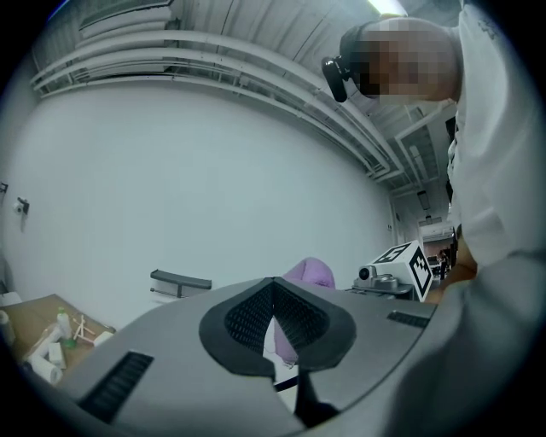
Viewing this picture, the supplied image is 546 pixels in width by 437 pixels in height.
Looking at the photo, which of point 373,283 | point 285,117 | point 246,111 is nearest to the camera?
point 373,283

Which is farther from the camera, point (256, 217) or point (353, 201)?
point (353, 201)

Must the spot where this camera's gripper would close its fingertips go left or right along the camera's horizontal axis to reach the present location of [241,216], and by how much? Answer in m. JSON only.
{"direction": "left", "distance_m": 0.194}

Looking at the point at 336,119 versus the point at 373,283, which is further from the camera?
the point at 336,119

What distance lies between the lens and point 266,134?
979mm

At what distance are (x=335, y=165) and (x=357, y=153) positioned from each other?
40.3 centimetres

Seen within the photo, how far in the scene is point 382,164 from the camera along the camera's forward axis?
1.407m

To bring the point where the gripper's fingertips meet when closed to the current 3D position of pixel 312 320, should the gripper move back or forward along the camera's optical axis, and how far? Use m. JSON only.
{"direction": "back", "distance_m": 0.049}

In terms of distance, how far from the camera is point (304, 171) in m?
1.051

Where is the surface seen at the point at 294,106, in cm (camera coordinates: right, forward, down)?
(21.7, 103.7, -109.3)

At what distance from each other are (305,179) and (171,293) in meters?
1.182

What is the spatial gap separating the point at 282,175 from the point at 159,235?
87.2 centimetres

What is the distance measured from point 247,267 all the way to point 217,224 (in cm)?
29.7

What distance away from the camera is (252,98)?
3.371 ft

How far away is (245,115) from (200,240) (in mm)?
1058

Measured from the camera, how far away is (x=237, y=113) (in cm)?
90.7

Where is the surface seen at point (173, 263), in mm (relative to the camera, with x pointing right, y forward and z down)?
(-497, 532, 236)

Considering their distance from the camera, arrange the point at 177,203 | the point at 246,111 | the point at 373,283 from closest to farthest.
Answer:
the point at 373,283
the point at 177,203
the point at 246,111

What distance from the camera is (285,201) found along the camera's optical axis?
89.9 centimetres

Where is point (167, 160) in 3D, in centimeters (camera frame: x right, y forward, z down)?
(-64.0, 61.9, -34.4)

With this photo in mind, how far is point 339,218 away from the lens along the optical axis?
1.127 meters

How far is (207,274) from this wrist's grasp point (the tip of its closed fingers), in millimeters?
642

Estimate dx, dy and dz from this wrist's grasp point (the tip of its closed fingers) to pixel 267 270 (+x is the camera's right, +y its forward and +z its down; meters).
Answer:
(-0.040, 0.619, 0.266)

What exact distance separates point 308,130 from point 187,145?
1.221m

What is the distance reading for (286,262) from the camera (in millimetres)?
792

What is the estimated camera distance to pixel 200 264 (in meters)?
0.590

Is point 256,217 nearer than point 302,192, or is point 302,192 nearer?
point 256,217
